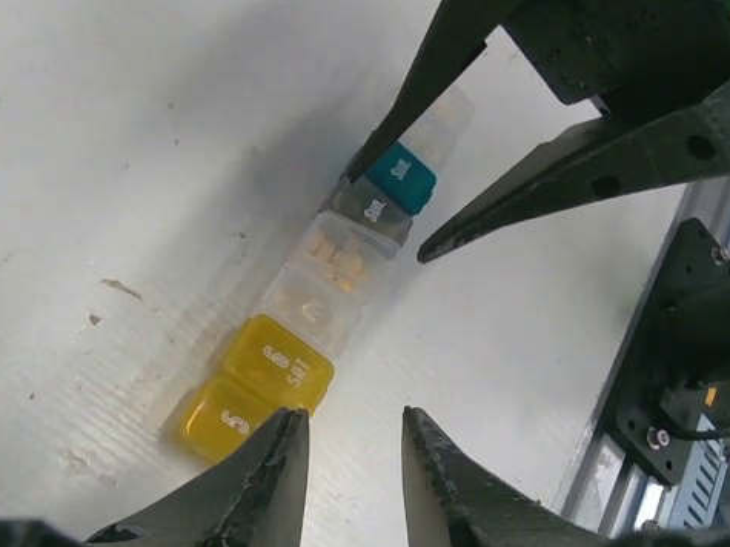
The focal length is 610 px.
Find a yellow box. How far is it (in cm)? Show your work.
Position in the image: (268, 358)
Edges: (237, 338), (322, 395)
Size in pixels = √((322 − 237)² + (395 − 338)²) = 102 px
True size ≈ 4.0 cm
Distance from the camera = focal length × true size / size in pixels = 610 × 4.0 / 102 = 23.9 cm
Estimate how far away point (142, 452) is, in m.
0.225
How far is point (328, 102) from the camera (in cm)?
30.1
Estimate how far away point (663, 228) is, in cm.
42.7
